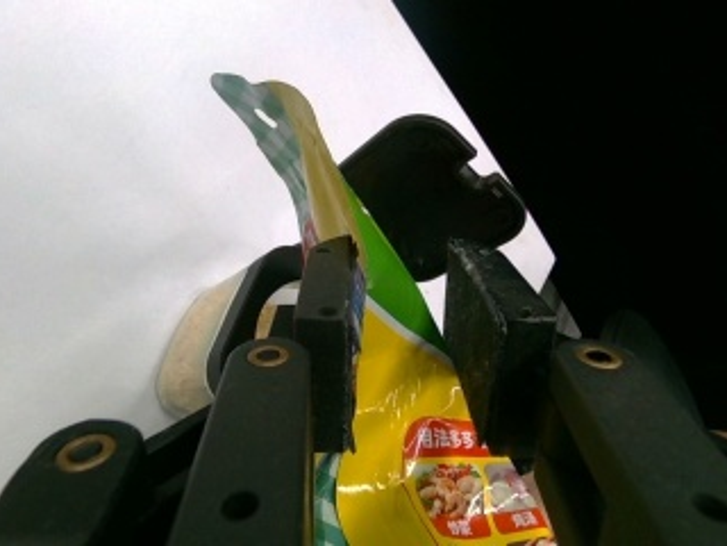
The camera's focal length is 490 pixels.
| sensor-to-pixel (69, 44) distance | 257 mm |
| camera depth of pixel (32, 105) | 238 mm |
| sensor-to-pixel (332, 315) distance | 82 mm |
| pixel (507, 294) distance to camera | 88 mm |
